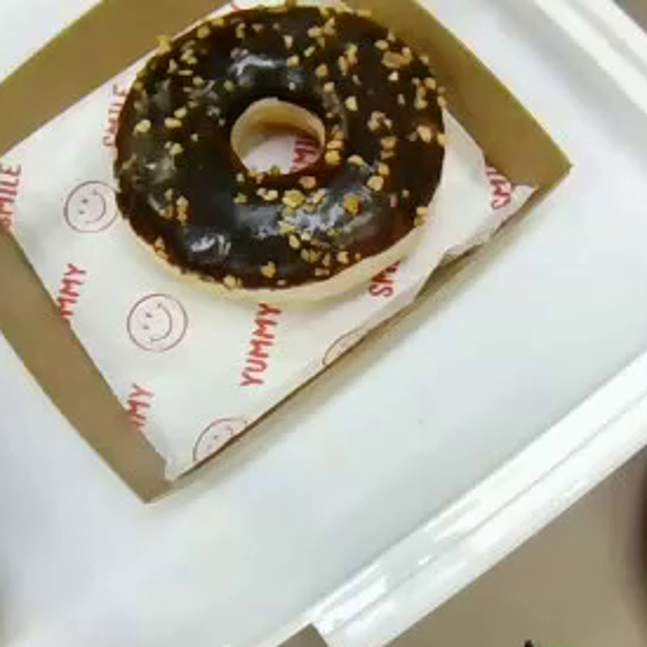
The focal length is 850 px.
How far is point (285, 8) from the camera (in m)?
0.22
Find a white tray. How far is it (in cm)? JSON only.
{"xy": [638, 285], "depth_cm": 21.9}
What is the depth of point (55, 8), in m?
0.28
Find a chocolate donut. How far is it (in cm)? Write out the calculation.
Location: (318, 71)
Opposite edges: (116, 150), (443, 150)
Size in pixels = 443 - 116 = 327 px
Real size ≈ 8.8 cm
Distance = focal length × real size / size in pixels = 850 × 8.8 / 327 = 22.9 cm
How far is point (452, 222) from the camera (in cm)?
22.8
